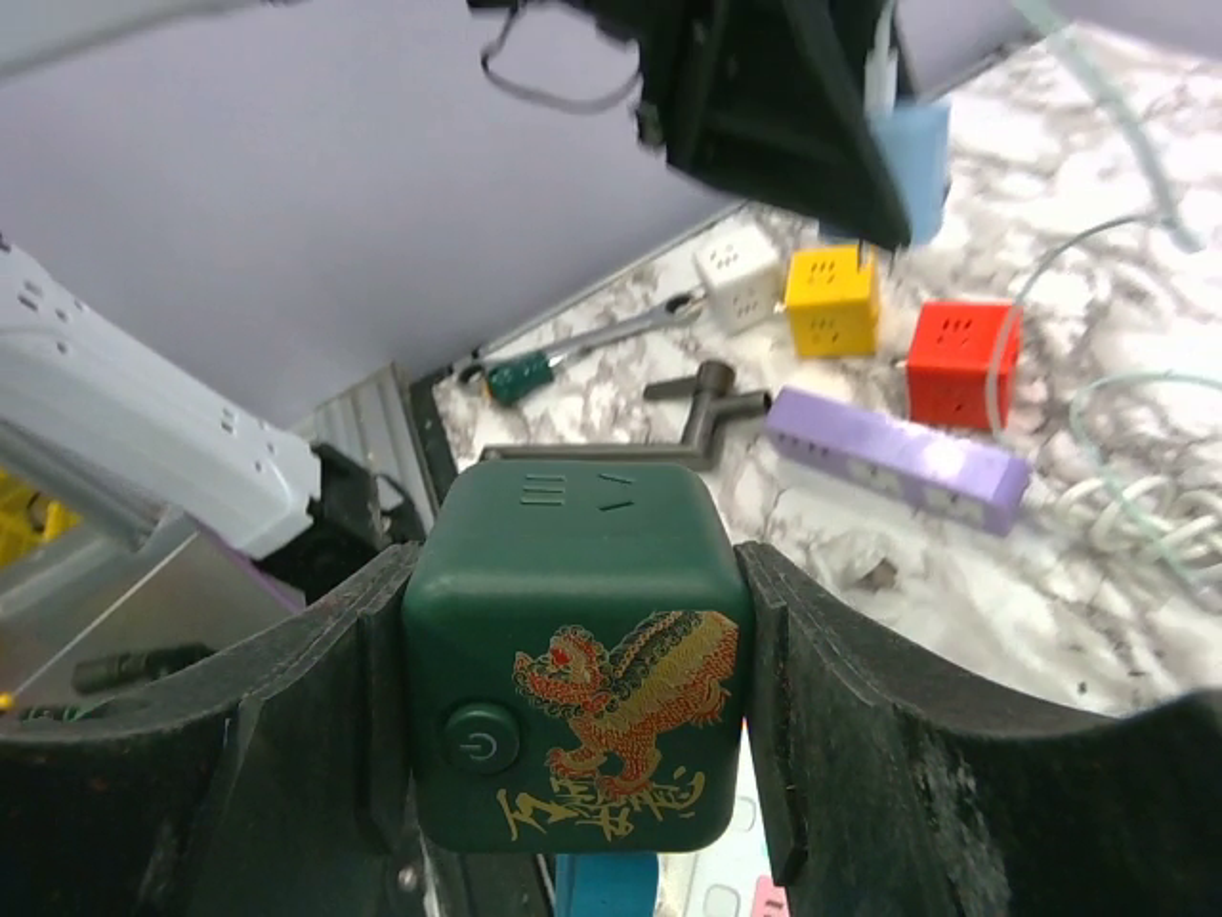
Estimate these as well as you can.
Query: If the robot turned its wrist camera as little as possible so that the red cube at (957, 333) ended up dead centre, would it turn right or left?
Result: right
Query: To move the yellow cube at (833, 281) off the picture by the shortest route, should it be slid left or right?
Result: right
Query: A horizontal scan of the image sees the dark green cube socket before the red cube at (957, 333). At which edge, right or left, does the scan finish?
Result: right
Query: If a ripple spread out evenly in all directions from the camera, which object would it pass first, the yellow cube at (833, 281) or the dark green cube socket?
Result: the dark green cube socket
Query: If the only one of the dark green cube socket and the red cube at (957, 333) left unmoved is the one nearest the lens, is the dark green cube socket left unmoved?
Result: yes
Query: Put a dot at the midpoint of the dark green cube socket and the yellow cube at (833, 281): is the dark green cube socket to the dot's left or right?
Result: left
